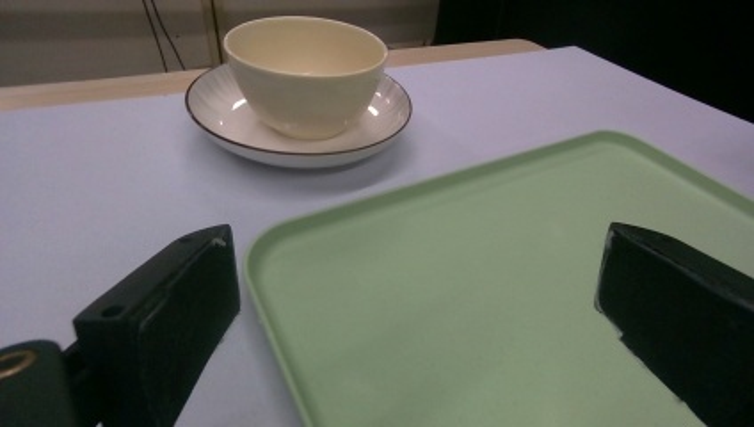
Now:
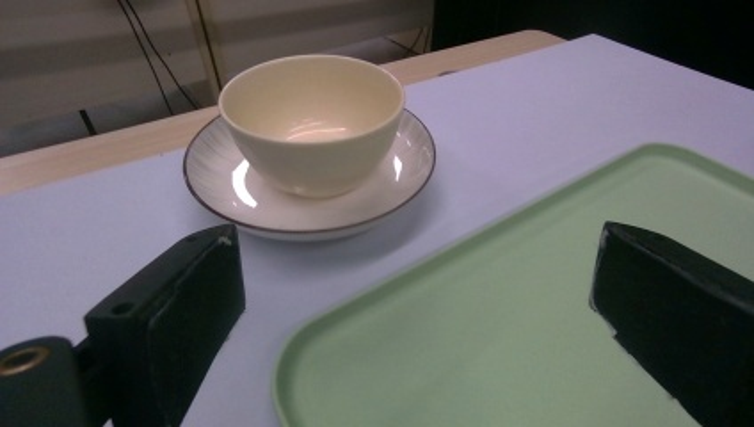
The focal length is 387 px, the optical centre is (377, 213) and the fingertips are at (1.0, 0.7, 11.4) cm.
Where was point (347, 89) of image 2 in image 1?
[339, 49]
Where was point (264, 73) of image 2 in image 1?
[266, 25]
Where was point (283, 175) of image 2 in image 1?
[274, 108]
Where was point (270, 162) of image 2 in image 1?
[264, 93]
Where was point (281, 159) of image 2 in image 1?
[275, 90]
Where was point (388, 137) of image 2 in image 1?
[370, 88]
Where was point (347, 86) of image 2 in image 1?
[339, 46]
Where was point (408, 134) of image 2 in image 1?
[388, 94]
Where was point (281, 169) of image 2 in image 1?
[273, 102]
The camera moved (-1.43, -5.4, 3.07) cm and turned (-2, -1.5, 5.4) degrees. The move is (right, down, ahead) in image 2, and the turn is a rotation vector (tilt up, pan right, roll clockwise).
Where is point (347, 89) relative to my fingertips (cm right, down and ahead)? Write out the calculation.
In image 1: (339, 49)
Lens distortion: small
With the camera's turn undone = (339, 49) rotated by (2, 1.5, -5.4) degrees = (333, 37)
Shift in y = 37 − 89 = -52 px
Pixels from centre = 37 − 213 = -176 px
Depth = (focal length × move down − pixels from centre × move ahead) ÷ shift = (387 × (-5.4) − (-176) × 3.07) ÷ (-52) = (-2089.8 − (-540.32)) ÷ (-52) = -1549.48 ÷ (-52) = 29.8 cm
Right of the camera = (x − centre x) × depth ÷ focal length = (347 − 377) × 29.8 ÷ 387 = -2.3 cm
Down from the camera = (y − centre y) × depth ÷ focal length = (89 − 213) × 29.8 ÷ 387 = -9.5 cm
From the fingertips = (right, down, depth) − fingertips = (-2.3, -9.5, 29.8) − (1.0, 0.7, 11.4) = (-3.3, -10.2, 18.4) cm
Would closing now pinch that exact spot? no
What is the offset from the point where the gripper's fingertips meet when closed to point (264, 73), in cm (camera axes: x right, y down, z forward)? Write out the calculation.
In image 1: (266, 25)
Lens distortion: small
With the camera's turn undone = (266, 25) rotated by (2, 1.5, -5.4) degrees = (257, 21)
Shift in y = 21 − 73 = -52 px
Pixels from centre = 21 − 213 = -192 px
Depth = (focal length × move down − pixels from centre × move ahead) ÷ shift = (387 × (-5.4) − (-192) × 3.07) ÷ (-52) = (-2089.8 − (-589.44)) ÷ (-52) = -1500.36 ÷ (-52) = 28.9 cm
Right of the camera = (x − centre x) × depth ÷ focal length = (264 − 377) × 28.9 ÷ 387 = -8.4 cm
Down from the camera = (y − centre y) × depth ÷ focal length = (73 − 213) × 28.9 ÷ 387 = -10.5 cm
From the fingertips = (right, down, depth) − fingertips = (-8.4, -10.5, 28.9) − (1.0, 0.7, 11.4) = (-9.4, -11.2, 17.5) cm
Would closing now pinch that exact spot? no
